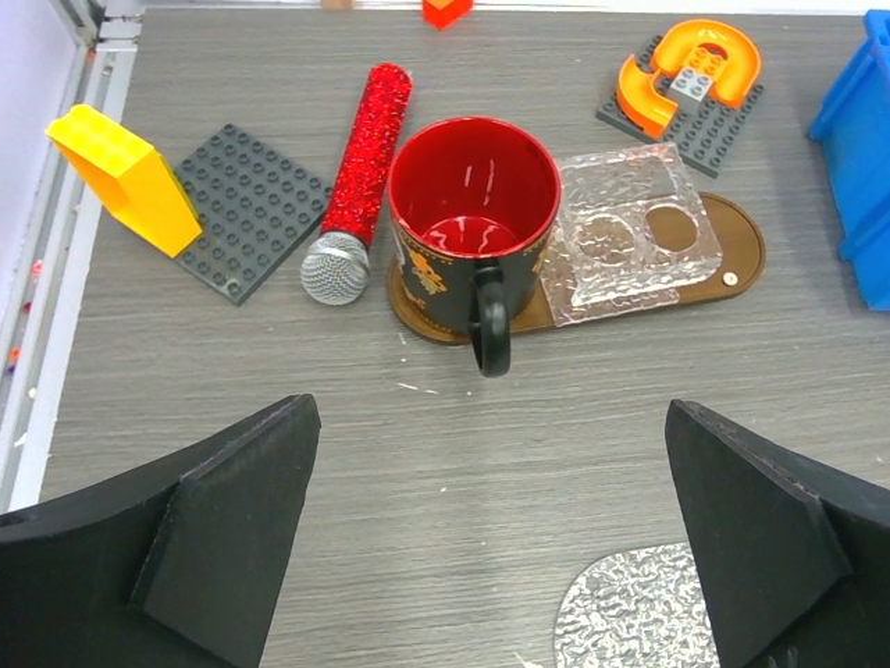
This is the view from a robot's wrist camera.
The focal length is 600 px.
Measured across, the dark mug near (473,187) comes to 9.1cm.
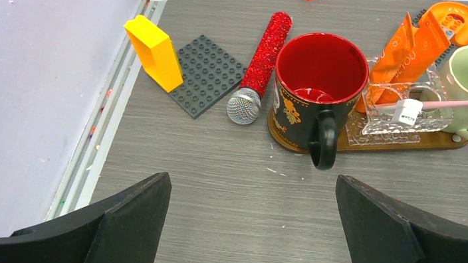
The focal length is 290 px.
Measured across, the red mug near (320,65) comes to 8.9cm.
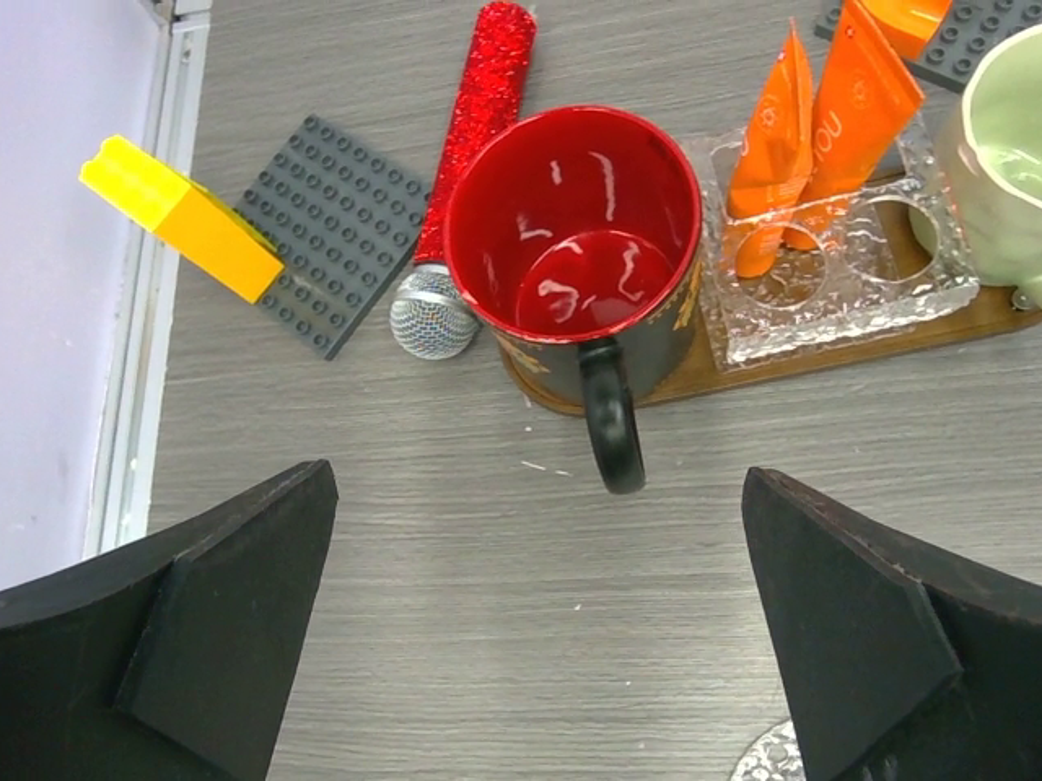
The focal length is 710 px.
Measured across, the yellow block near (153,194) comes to 3.5cm.
